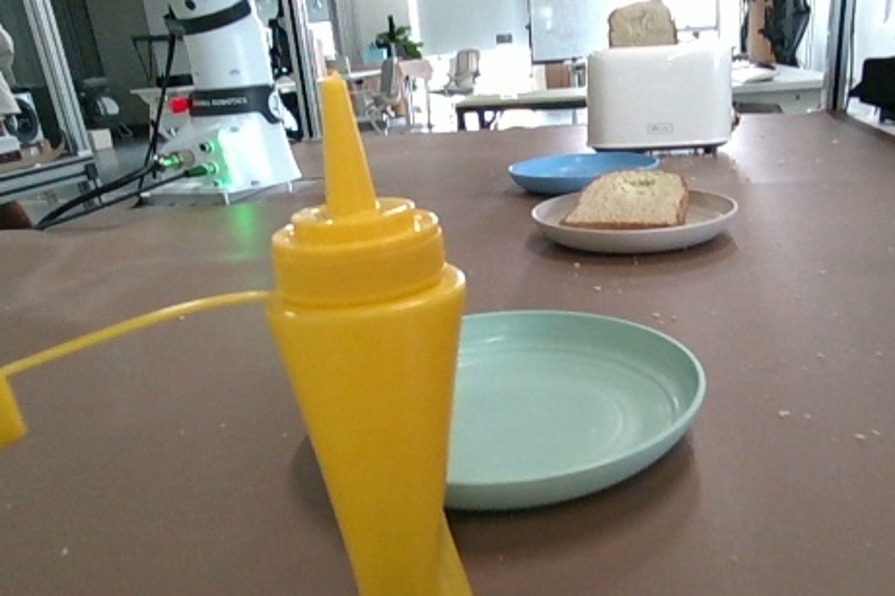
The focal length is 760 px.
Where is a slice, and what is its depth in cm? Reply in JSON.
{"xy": [625, 197], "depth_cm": 75.4}
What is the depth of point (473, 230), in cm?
79.7
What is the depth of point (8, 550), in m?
0.316
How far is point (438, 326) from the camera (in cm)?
16.4
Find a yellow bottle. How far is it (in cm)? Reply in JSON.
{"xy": [366, 304], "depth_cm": 15.8}
